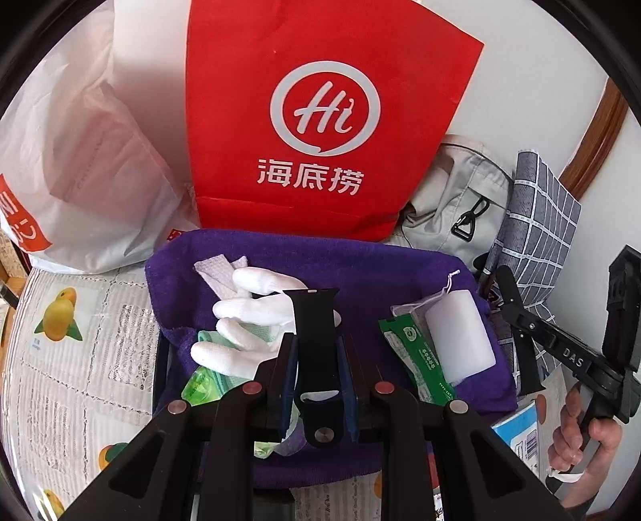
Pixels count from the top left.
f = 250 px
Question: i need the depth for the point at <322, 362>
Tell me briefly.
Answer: The distance between the lens and the point at <322, 362> is 118 millimeters.

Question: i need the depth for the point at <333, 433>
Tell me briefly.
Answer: The distance between the lens and the point at <333, 433> is 109 millimeters.

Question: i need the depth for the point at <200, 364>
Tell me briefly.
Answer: The distance between the lens and the point at <200, 364> is 135 millimeters.

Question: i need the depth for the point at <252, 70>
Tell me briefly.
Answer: The distance between the lens and the point at <252, 70> is 125 millimeters.

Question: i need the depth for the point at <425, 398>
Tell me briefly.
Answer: The distance between the lens and the point at <425, 398> is 188 millimeters.

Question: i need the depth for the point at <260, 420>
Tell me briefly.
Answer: The distance between the lens and the point at <260, 420> is 68 millimeters.

